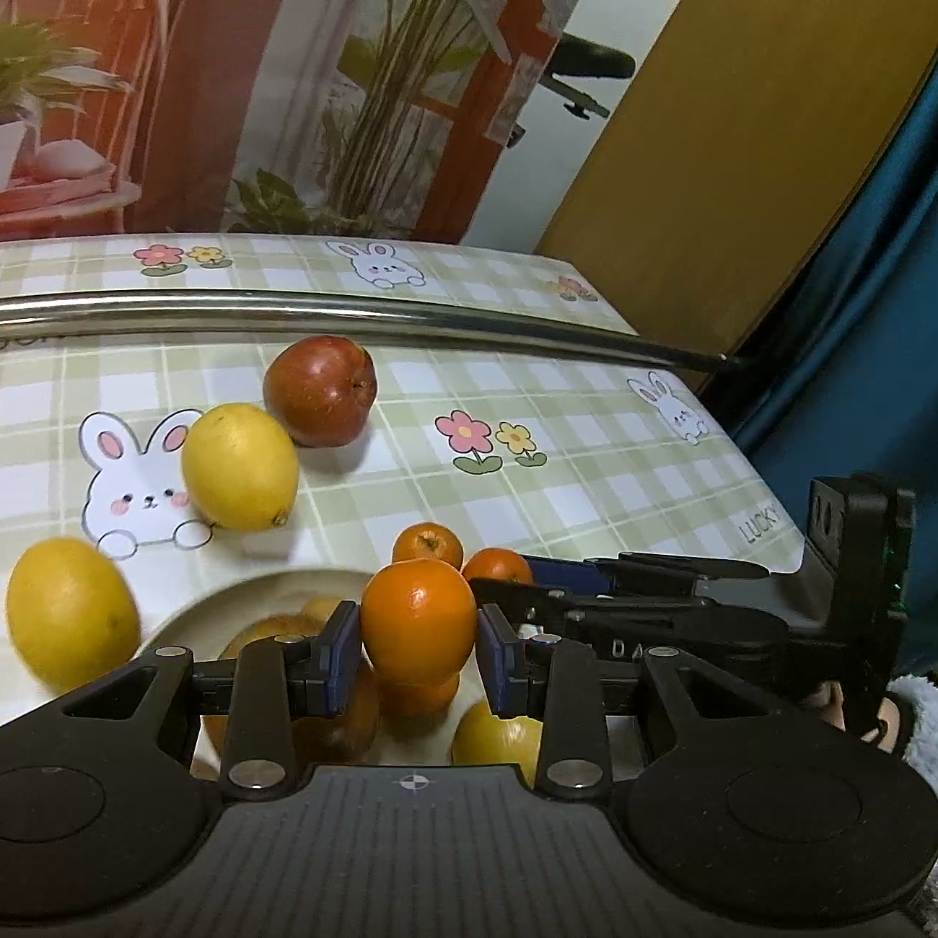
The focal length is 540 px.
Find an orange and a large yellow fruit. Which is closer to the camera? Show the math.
Orange: at (426, 539), depth ≈ 25.4 cm
Large yellow fruit: at (238, 457), depth ≈ 21.6 cm
Depths: 21.6 < 25.4
Answer: large yellow fruit
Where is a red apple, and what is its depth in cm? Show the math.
Pixel: (322, 382)
Edge pixels: (320, 336), (320, 446)
Apparent span = 446 − 336 = 110 px
Physical span ≈ 5.7 cm
Distance = focal length × physical span / apparent span = 540 × 5.7 / 110 = 28.0 cm
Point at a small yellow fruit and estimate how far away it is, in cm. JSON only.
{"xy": [70, 610], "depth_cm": 14.7}
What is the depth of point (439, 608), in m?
0.133
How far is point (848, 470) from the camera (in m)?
0.460
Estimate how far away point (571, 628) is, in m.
0.192
